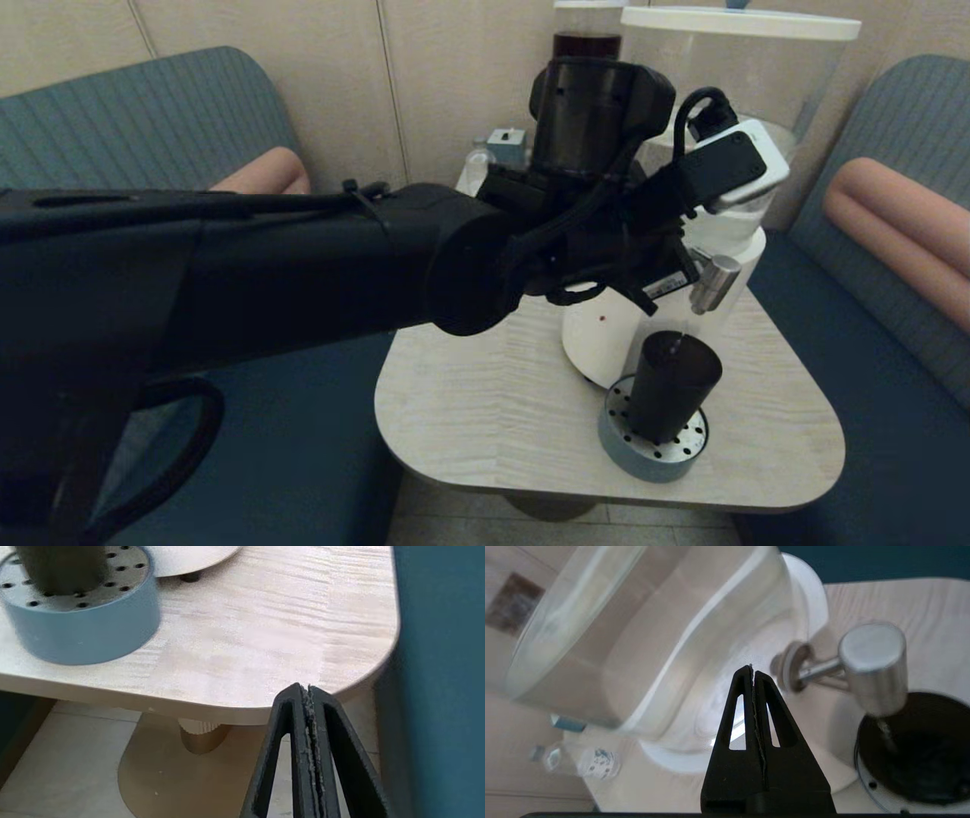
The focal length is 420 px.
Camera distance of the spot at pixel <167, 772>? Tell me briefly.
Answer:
In this image, the depth of the spot at pixel <167, 772> is roughly 1098mm.
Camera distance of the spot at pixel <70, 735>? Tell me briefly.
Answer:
In this image, the depth of the spot at pixel <70, 735> is roughly 1195mm.
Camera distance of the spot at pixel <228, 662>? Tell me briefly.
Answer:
In this image, the depth of the spot at pixel <228, 662> is roughly 329mm.
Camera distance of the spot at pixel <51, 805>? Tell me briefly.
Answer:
In this image, the depth of the spot at pixel <51, 805> is roughly 1038mm.
